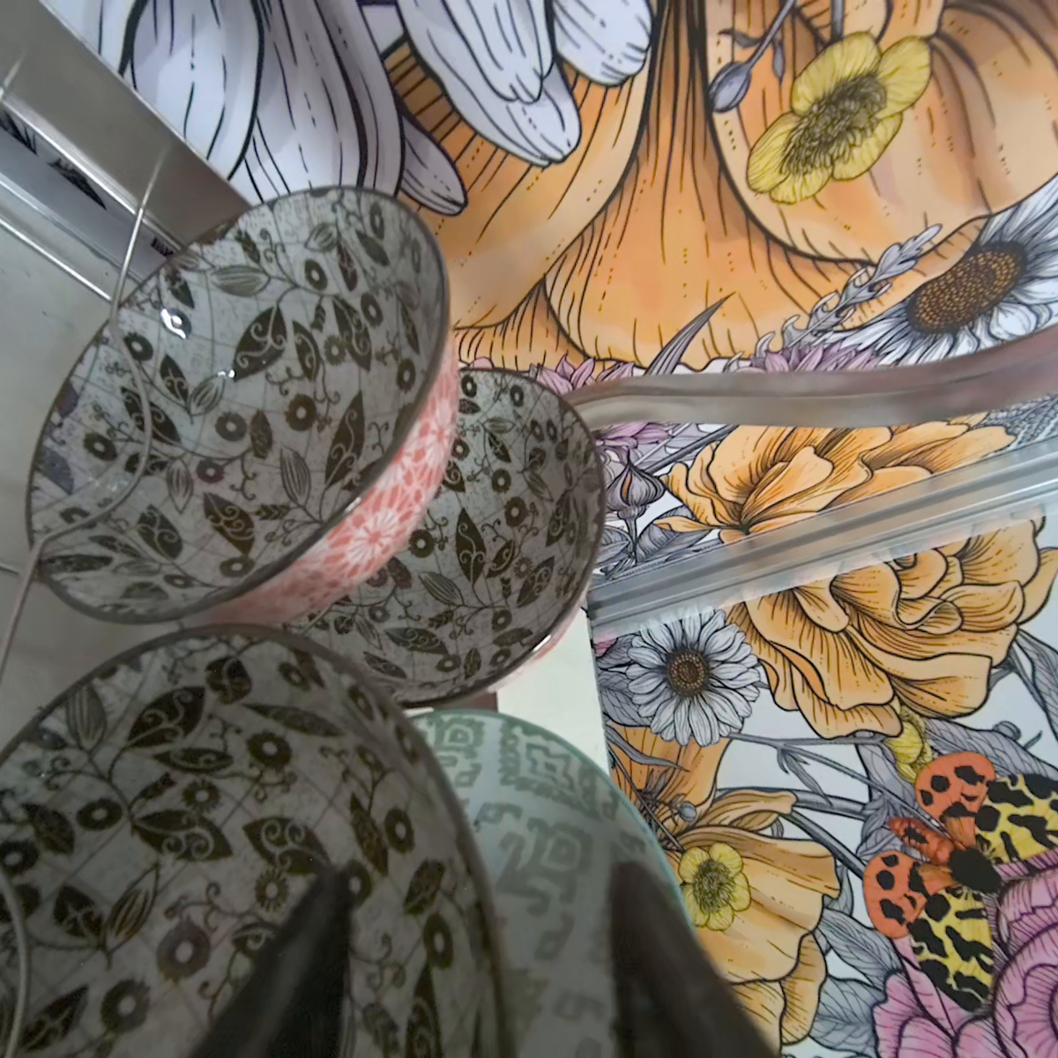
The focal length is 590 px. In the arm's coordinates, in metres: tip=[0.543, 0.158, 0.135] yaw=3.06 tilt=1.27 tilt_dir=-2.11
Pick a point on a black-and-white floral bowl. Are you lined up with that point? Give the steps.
Black-and-white floral bowl: at (166, 823)
Where the gripper would land if lowered vertically: (184, 917)
Gap right in the picture ≈ -0.009 m
Gap up in the picture ≈ 0.017 m
Picture right, in the arm's axes = (cos(yaw), sin(yaw)) = (cos(3.06), sin(3.06)) = (-0.997, 0.082)
Picture up, in the arm's axes = (-sin(yaw), cos(yaw)) = (-0.082, -0.997)
Move = gap right × picture right + gap up × picture up = -0.009 × (-0.997, 0.082) + 0.017 × (-0.082, -0.997) = (0.008, -0.018) m
Goal = tip + move = (0.543, 0.158) + (0.008, -0.018) = (0.551, 0.140) m
Length of the move = √(0.008² + (-0.018)²) = 0.01970 m
Lined up (within 0.02 m)? 0.01970 < 0.02, so yes
